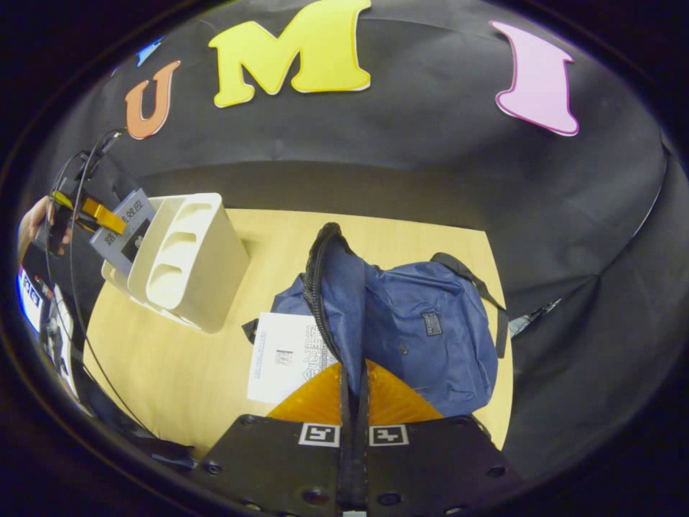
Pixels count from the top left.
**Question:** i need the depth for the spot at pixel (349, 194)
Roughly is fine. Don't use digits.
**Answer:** fifty-four centimetres

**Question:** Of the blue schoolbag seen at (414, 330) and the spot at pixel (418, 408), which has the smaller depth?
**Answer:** the spot at pixel (418, 408)

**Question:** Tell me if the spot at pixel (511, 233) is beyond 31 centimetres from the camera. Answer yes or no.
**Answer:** yes

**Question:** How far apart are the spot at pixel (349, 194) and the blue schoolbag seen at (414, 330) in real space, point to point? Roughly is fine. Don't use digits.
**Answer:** thirty-seven centimetres

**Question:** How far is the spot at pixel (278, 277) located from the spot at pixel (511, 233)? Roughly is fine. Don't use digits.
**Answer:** fifty-eight centimetres

